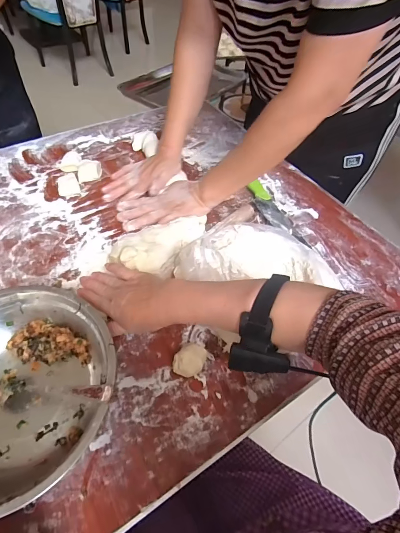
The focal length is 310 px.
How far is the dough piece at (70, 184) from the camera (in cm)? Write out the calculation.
Opposite edges: (66, 173), (72, 197)
True span ≈ 4.7 cm
Apparent span = √((72 − 66)² + (197 − 173)²) = 25 px
Depth = focal length × true span / apparent span = 310 × 4.7 / 25 = 58.3 cm
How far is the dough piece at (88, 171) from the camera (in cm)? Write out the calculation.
Opposite edges: (77, 171), (102, 171)
True span ≈ 5.1 cm
Apparent span = 102 − 77 = 25 px
Depth = focal length × true span / apparent span = 310 × 5.1 / 25 = 63.2 cm
